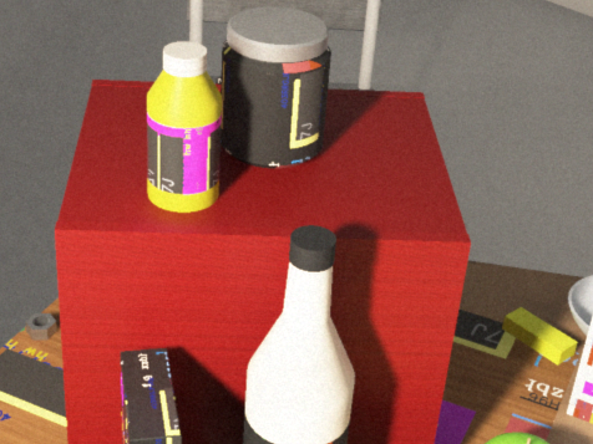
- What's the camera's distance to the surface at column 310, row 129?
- ~0.847 meters
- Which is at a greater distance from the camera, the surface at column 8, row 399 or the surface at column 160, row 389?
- the surface at column 8, row 399
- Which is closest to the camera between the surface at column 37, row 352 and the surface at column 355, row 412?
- the surface at column 355, row 412
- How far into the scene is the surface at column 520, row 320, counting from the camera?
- ~1.126 meters
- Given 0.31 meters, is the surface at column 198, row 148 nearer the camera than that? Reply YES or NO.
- NO
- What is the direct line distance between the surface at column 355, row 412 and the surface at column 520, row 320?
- ~0.317 meters
